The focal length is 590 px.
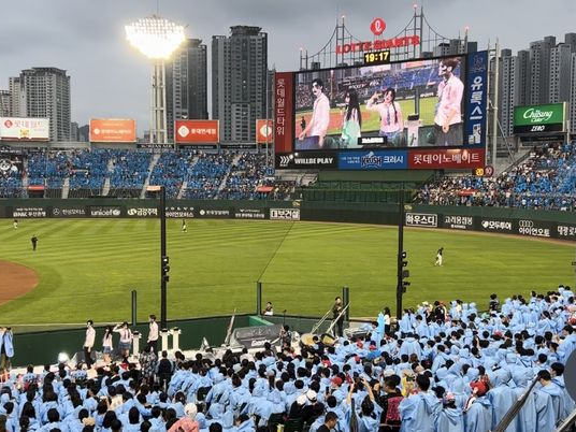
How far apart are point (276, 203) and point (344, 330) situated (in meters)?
55.5

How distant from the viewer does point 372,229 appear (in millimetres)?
64466

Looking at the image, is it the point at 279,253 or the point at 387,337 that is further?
the point at 279,253

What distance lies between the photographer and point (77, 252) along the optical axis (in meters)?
44.9

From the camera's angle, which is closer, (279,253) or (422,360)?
(422,360)

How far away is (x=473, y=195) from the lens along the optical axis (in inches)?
2605

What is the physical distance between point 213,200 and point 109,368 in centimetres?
6369

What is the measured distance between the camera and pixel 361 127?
7322 centimetres

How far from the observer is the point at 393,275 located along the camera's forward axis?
118 feet

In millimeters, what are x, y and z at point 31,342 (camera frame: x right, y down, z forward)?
(-8411, 4144, 19180)

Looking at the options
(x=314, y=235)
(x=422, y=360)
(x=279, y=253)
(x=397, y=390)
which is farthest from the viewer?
(x=314, y=235)

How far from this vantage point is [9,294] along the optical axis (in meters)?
30.6

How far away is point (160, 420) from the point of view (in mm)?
10212

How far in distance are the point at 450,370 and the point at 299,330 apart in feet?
32.8

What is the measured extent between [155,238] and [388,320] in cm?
3746

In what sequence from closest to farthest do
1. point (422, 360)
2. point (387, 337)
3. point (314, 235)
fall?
point (422, 360), point (387, 337), point (314, 235)

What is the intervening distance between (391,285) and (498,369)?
2111cm

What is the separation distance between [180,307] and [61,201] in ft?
180

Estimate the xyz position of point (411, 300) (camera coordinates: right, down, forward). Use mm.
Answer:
(6165, 4227, 29705)

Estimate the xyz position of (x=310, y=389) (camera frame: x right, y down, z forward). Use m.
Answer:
(0.43, 3.40, 11.58)

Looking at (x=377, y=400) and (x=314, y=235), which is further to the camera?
(x=314, y=235)

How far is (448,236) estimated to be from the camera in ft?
188

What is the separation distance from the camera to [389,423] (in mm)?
10425
